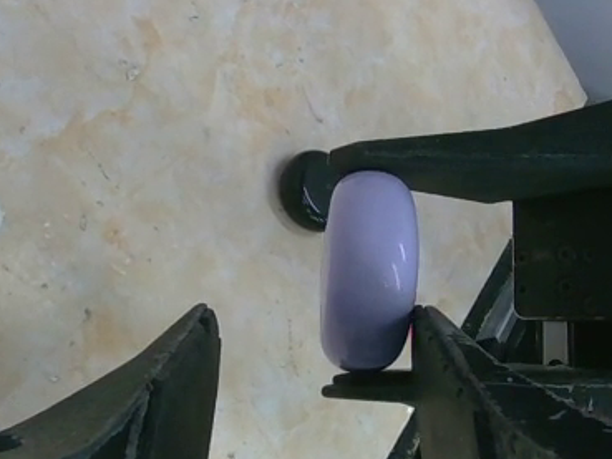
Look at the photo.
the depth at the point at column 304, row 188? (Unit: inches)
about 14.6 inches
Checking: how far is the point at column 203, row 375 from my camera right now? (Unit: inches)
about 5.0 inches
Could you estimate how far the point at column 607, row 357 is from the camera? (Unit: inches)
about 7.6 inches
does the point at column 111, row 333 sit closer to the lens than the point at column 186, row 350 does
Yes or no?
no
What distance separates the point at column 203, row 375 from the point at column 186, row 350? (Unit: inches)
about 0.6 inches
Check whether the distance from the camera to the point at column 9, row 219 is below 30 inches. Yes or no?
yes
